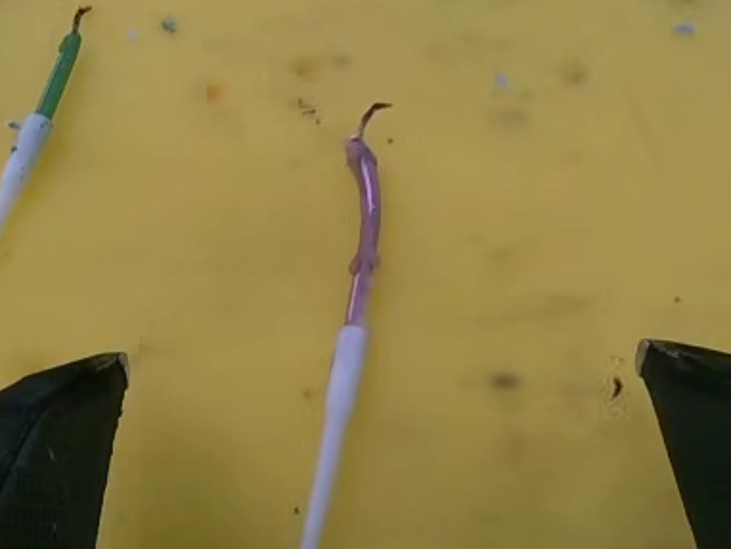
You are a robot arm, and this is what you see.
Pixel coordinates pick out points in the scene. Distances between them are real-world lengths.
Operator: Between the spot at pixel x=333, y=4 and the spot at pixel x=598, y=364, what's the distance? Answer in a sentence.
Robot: As the crow flies, the spot at pixel x=333, y=4 to the spot at pixel x=598, y=364 is 9.2cm.
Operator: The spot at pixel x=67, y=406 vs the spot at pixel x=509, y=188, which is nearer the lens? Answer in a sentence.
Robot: Comparing how far the spot at pixel x=67, y=406 and the spot at pixel x=509, y=188 are from the camera, the nearer is the spot at pixel x=67, y=406.
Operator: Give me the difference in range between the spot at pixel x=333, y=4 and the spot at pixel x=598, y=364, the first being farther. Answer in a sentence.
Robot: Measured from the camera, the spot at pixel x=333, y=4 sits behind the spot at pixel x=598, y=364 by 3.2cm.
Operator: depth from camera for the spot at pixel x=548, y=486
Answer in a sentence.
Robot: In this image, the depth of the spot at pixel x=548, y=486 is roughly 12.0cm.
